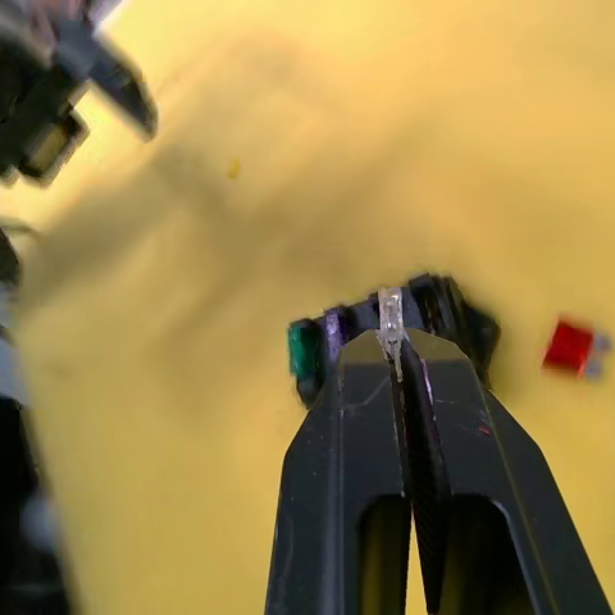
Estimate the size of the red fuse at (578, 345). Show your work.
Physical span ≈ 1.5 cm
Edges: (570, 372), (584, 327)
Apparent span = sqrt((584 - 570)^2 + (372 - 327)^2) = 47 px
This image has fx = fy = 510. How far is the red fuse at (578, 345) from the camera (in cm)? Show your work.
Distance = focal length * physical span / apparent span = 510 * 1.5 / 47 = 16.3 cm
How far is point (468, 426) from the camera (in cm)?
6.6
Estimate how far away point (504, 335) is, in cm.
17.2
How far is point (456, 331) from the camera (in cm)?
16.4
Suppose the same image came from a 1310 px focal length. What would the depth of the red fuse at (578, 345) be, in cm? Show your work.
Distance = focal length * physical span / apparent span = 1310 * 1.5 / 47 = 41.8 cm
